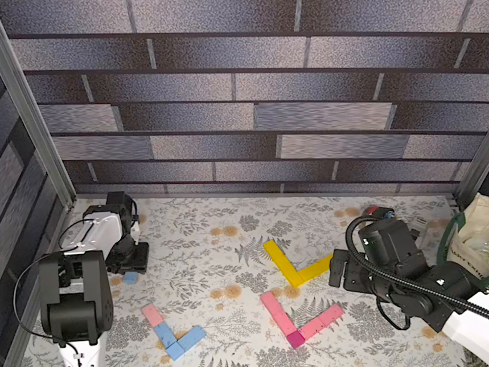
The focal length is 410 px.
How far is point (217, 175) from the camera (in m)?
1.227
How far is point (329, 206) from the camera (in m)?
1.221
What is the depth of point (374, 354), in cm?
92.7
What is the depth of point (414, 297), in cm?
52.5
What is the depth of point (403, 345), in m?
0.942
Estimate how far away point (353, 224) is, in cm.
61.4
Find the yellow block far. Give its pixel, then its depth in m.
(275, 253), 1.102 m
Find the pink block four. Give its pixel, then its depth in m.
(151, 313), 0.986 m
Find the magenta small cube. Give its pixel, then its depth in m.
(296, 338), 0.943 m
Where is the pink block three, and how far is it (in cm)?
(283, 319), 97.2 cm
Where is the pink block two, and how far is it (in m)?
(312, 327), 0.958 m
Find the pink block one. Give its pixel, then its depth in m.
(329, 316), 0.979 m
